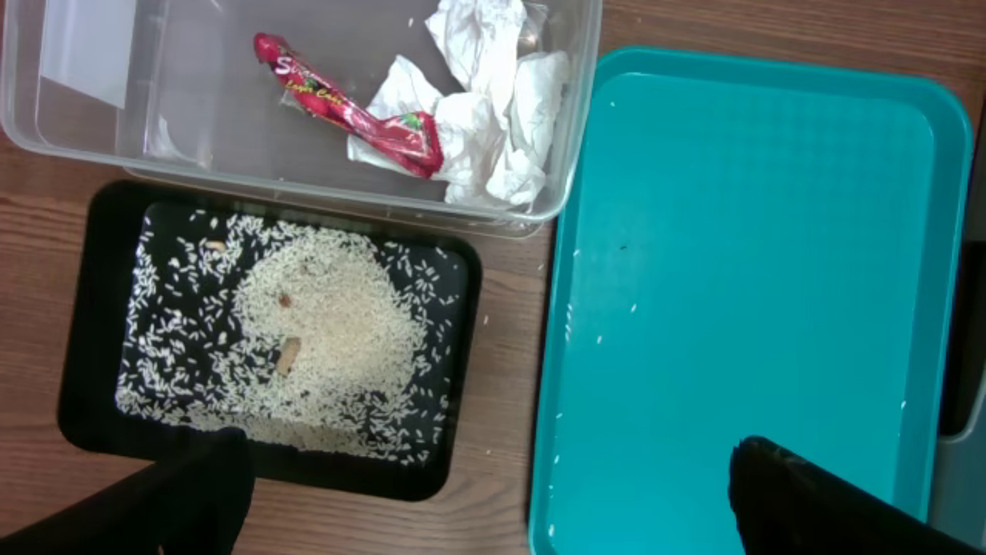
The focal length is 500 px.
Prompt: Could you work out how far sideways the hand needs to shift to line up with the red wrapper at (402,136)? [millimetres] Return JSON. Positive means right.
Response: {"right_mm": -63}

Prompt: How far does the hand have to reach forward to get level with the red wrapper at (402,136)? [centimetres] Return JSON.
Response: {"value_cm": 28.0}

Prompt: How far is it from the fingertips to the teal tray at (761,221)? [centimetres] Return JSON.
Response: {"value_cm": 36.5}

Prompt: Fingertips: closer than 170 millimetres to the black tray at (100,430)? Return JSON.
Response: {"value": false}

